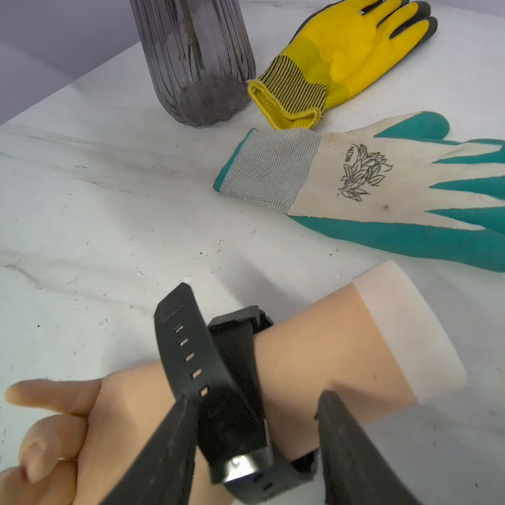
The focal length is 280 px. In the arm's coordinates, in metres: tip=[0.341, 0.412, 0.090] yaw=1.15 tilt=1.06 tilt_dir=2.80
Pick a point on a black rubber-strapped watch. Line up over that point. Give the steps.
Black rubber-strapped watch: at (227, 392)
Where the gripper would land: (258, 410)
Gap right in the image ≈ -0.010 m
Gap up in the image ≈ 0.004 m
Image right, in the arm's axes = (cos(yaw), sin(yaw)) = (cos(1.15), sin(1.15)) = (0.408, 0.913)
Image up, in the arm's axes = (-sin(yaw), cos(yaw)) = (-0.913, 0.408)
Move = gap right × image right + gap up × image up = -0.010 × (0.408, 0.913) + 0.004 × (-0.913, 0.408) = (-0.008, -0.007) m
Target = tip + move = (0.341, 0.412) + (-0.008, -0.007) = (0.333, 0.405) m
Length of the move = √((-0.008)² + (-0.007)²) = 0.011 m
Lined up before the move (within 0.02 m)? 0.011 < 0.02, so yes
